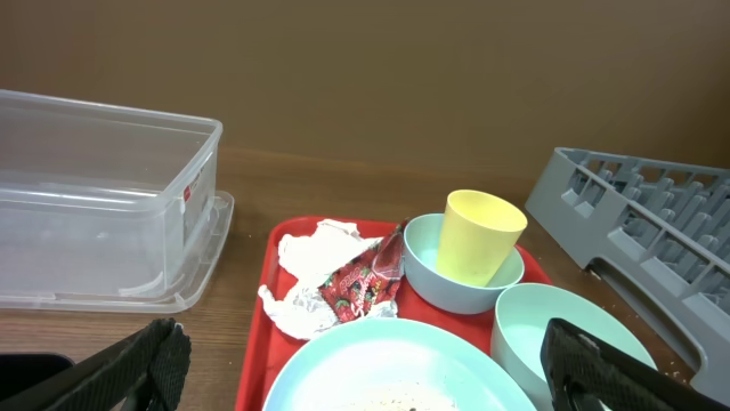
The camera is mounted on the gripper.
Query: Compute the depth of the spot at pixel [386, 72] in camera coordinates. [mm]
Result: 570
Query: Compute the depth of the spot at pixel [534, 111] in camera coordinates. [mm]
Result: 640
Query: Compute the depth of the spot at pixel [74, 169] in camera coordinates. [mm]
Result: 419
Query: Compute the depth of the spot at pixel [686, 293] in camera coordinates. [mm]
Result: 335
